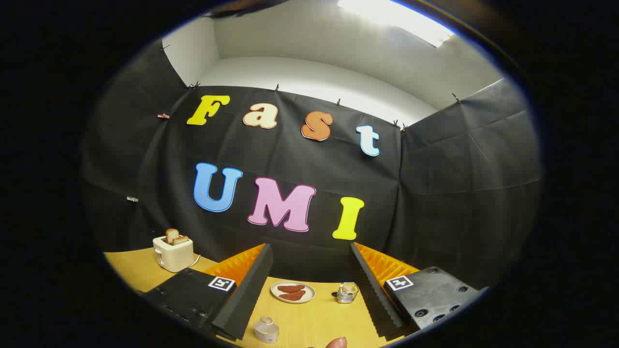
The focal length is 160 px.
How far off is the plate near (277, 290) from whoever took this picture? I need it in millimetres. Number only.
534
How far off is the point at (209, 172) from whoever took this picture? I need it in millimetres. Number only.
793
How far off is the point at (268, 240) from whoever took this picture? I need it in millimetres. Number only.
773
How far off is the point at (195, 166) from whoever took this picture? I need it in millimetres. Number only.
783
